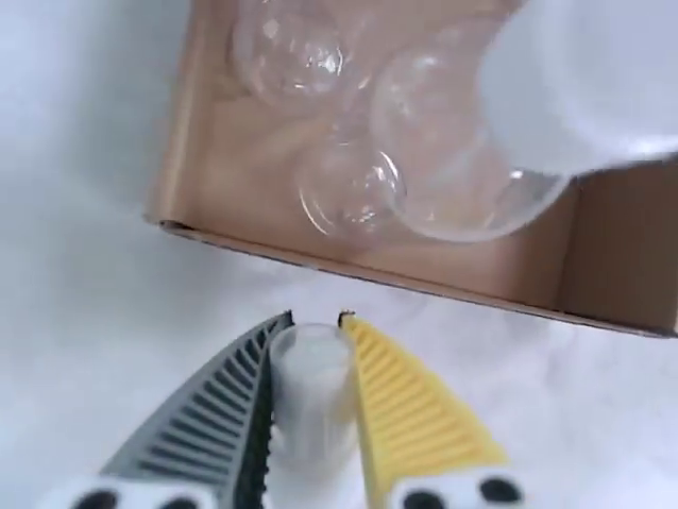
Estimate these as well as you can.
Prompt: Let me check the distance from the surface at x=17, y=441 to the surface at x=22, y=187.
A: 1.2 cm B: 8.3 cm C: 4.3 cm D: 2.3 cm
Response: B: 8.3 cm

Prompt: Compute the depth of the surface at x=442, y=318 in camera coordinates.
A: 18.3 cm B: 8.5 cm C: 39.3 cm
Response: A: 18.3 cm

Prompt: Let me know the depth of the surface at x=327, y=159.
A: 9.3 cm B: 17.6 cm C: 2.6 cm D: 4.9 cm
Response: B: 17.6 cm

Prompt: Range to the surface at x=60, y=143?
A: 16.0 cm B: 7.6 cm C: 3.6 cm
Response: A: 16.0 cm

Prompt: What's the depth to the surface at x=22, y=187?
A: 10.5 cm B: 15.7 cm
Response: B: 15.7 cm

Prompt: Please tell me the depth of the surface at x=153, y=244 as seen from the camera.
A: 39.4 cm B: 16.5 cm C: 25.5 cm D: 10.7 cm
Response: B: 16.5 cm

